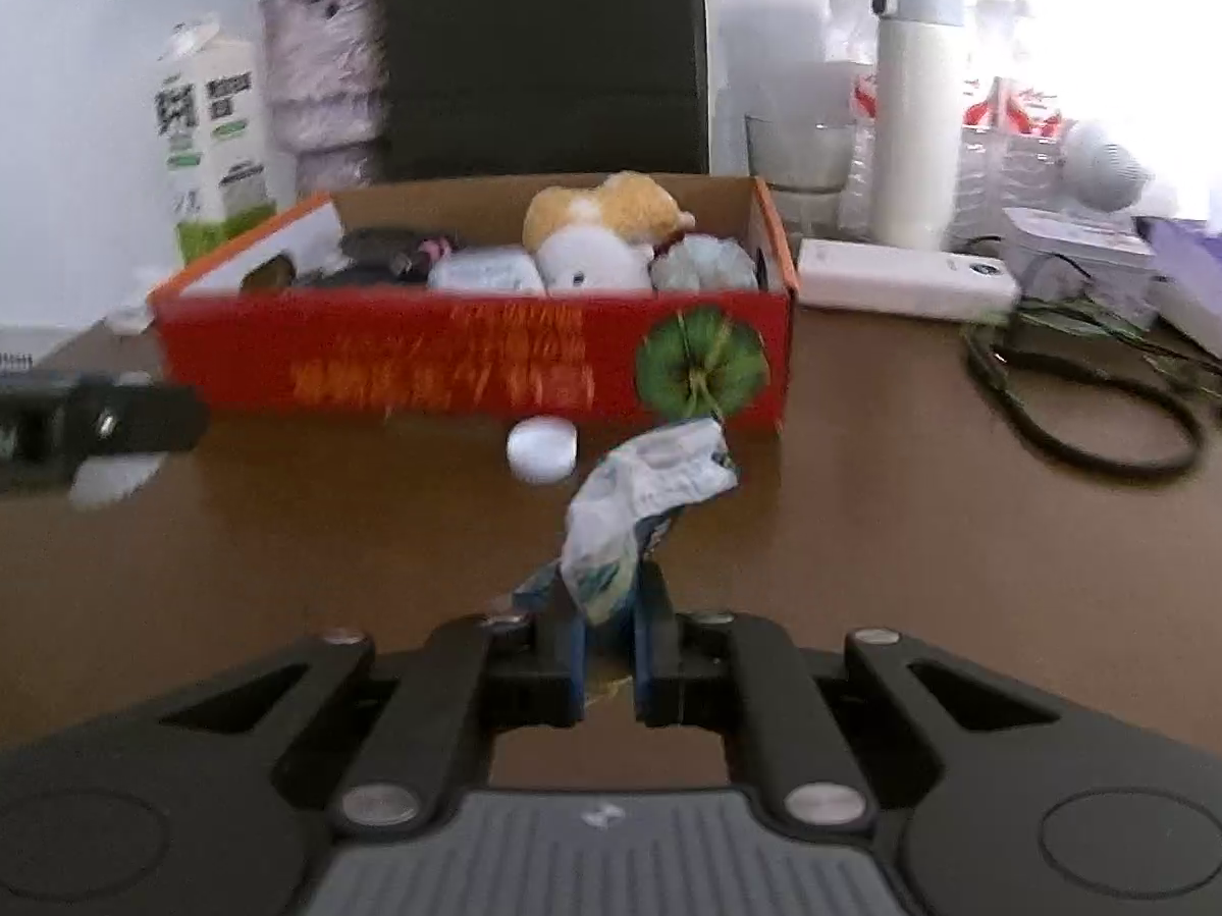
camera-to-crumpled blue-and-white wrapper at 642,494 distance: 11.3 cm.
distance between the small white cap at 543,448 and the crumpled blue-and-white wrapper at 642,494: 21.2 cm.
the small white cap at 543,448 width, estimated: 3.1 cm.
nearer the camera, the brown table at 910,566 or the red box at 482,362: The brown table.
